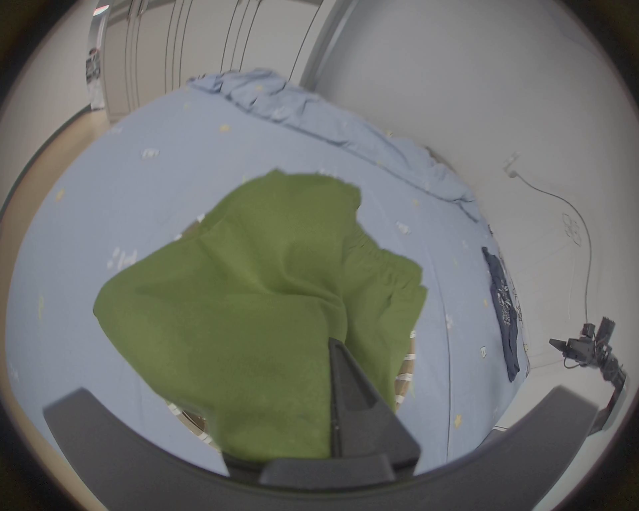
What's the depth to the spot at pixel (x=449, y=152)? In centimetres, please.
Estimated at 132.3 centimetres.
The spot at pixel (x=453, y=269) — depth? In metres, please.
Roughly 0.438 metres.
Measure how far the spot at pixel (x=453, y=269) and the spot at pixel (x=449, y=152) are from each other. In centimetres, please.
Just about 167.6 centimetres.
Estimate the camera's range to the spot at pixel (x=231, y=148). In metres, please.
It's roughly 0.318 metres from the lens.
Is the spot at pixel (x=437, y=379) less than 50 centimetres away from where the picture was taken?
yes
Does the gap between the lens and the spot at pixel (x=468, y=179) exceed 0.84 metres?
yes
